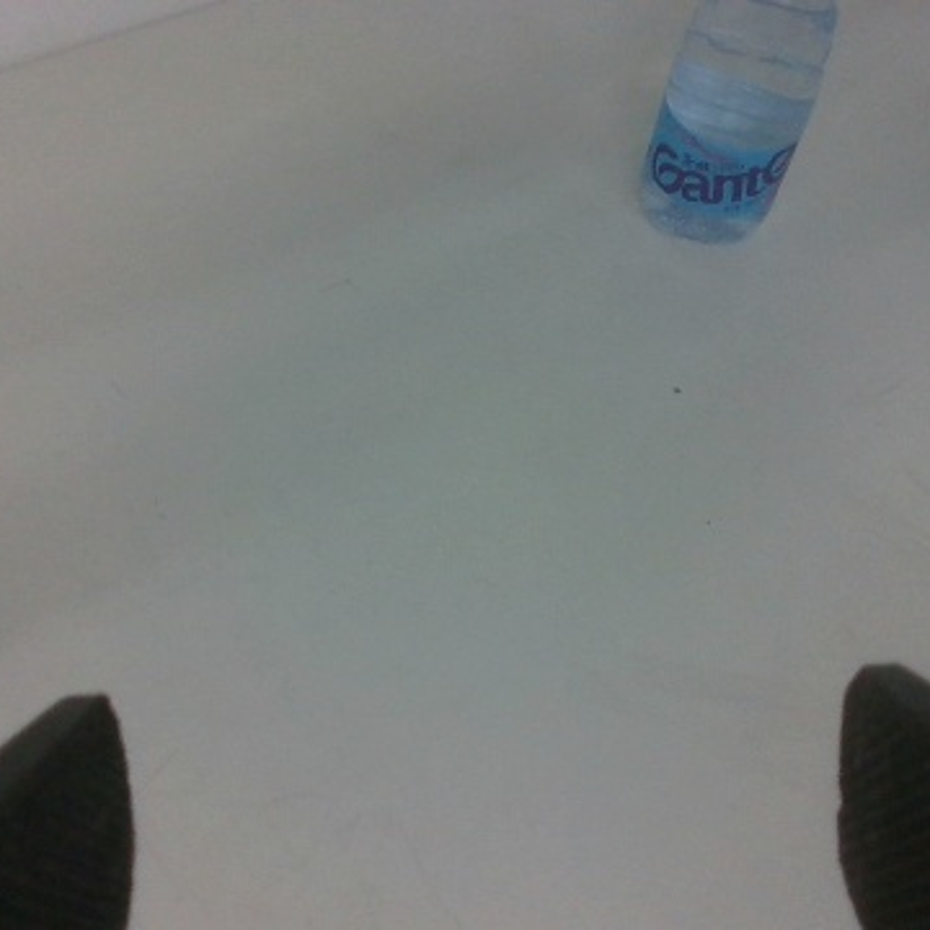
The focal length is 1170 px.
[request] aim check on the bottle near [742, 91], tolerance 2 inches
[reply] No.
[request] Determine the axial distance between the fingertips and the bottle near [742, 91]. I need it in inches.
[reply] 16.3 inches.
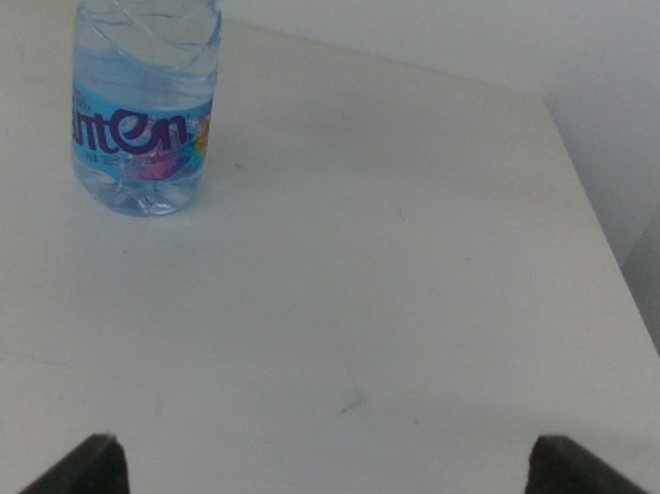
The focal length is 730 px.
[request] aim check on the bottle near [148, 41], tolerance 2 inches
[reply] No.
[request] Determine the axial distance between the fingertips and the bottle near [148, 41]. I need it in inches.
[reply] 9.3 inches.
